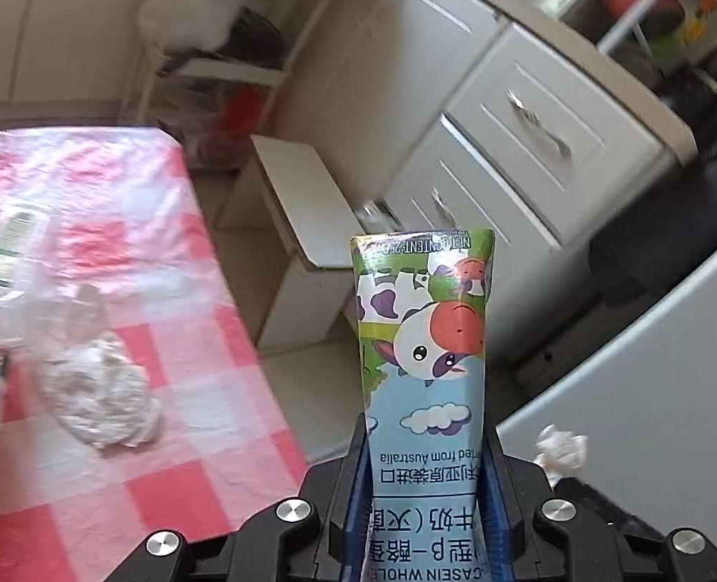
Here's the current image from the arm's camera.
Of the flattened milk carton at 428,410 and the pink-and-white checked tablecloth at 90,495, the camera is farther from the pink-and-white checked tablecloth.
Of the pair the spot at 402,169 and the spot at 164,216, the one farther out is the spot at 402,169.
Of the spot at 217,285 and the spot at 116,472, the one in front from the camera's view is the spot at 116,472.
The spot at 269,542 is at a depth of 2.7 inches.
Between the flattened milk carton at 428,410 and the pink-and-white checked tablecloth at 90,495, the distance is 9.1 inches.
